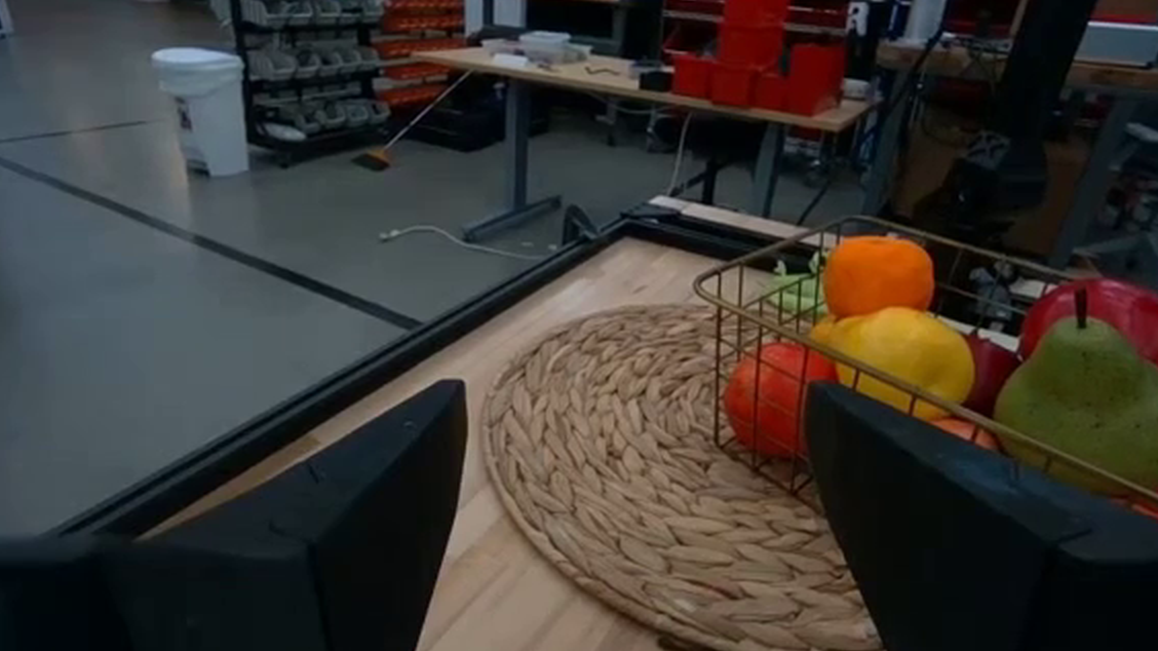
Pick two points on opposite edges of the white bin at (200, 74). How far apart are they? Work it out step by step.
Actual size ≈ 60.5 cm
Edge pixels: (196, 50), (204, 169)
Size in the image = √((204 - 196)² + (169 - 50)²) = 119 px
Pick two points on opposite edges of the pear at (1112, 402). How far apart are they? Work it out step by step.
Actual size ≈ 5.7 cm
Edge pixels: (1066, 452), (1151, 362)
Size in the image = √((1151 - 1066)² + (452 - 362)²) = 124 px
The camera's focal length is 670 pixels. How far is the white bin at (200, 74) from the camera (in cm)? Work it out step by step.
Distance from the camera = focal length · actual size / size in the image = 670 · 60.5 / 119 = 340.6 cm
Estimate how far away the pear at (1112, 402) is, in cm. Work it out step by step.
Distance from the camera = focal length · actual size / size in the image = 670 · 5.7 / 124 = 30.8 cm
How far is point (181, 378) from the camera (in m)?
1.976
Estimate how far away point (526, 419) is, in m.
0.472
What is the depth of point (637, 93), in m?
2.356
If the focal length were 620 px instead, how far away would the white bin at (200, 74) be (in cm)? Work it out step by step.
Distance from the camera = focal length · actual size / size in the image = 620 · 60.5 / 119 = 315.2 cm
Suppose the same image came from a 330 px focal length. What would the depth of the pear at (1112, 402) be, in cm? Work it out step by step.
Distance from the camera = focal length · actual size / size in the image = 330 · 5.7 / 124 = 15.2 cm
